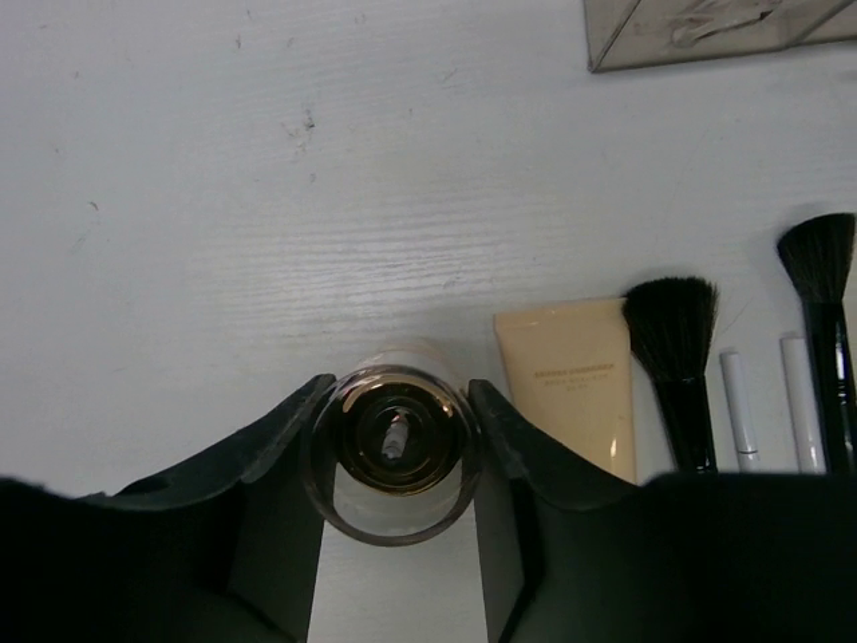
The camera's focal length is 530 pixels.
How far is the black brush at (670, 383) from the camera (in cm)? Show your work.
Real span ≈ 6.6 cm
Opposite edges: (670, 277), (670, 442)
Span in the image = 442 − 277 = 165 px
Depth = focal length × real span / span in the image = 530 × 6.6 / 165 = 21.2 cm
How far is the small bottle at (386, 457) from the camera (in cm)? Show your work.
Real span ≈ 3.9 cm
Opposite edges: (317, 510), (465, 399)
Span in the image = √((465 − 317)² + (510 − 399)²) = 185 px
Depth = focal length × real span / span in the image = 530 × 3.9 / 185 = 11.2 cm
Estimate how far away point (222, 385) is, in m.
0.21
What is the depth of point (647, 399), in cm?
21.1
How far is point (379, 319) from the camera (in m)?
0.21
